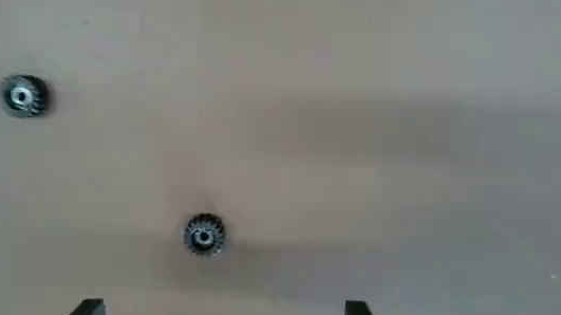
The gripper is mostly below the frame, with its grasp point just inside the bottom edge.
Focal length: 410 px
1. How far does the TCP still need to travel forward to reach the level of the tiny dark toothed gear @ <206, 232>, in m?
0.062
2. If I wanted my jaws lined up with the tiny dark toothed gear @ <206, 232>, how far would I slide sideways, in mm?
left 15
